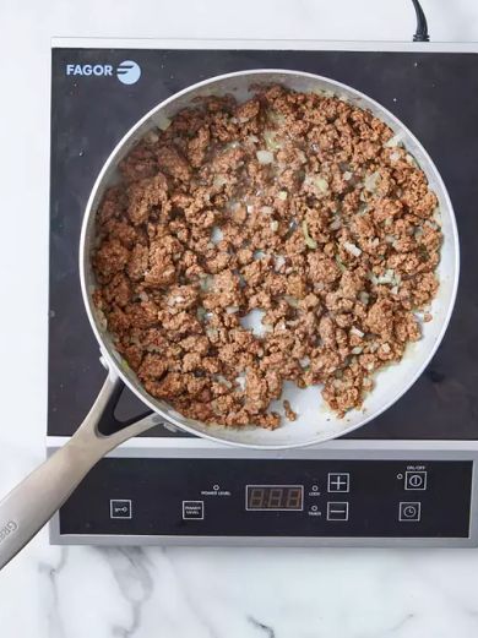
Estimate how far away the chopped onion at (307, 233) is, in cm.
91.1
